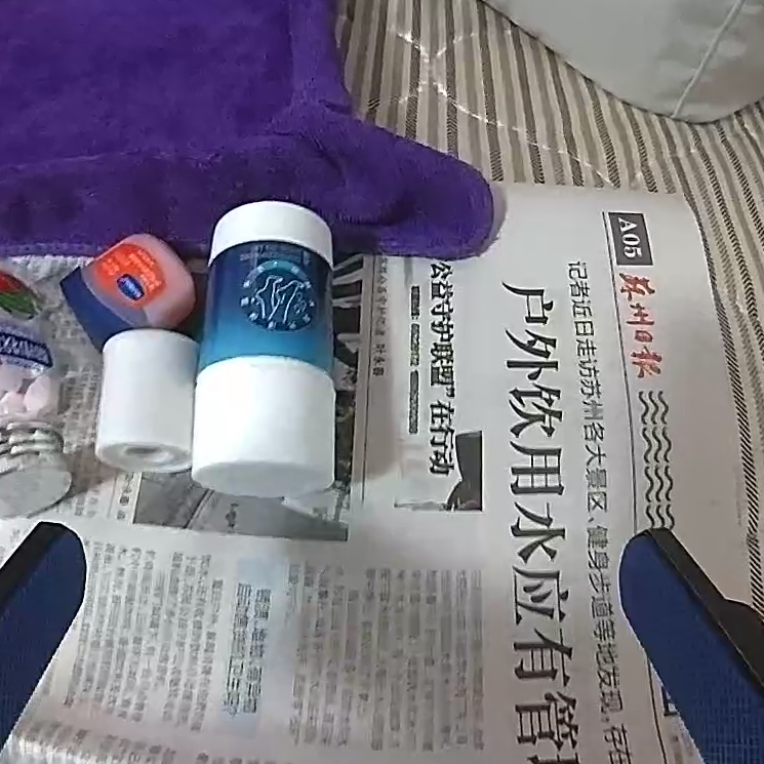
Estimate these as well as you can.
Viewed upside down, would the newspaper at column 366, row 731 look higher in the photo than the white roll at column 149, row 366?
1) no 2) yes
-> 2
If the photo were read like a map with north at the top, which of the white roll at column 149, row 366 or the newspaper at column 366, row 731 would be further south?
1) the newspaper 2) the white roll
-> 1
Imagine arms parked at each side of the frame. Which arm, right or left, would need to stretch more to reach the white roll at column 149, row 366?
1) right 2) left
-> 1
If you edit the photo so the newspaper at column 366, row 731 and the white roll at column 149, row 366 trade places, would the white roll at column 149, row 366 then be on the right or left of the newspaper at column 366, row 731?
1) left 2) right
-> 2
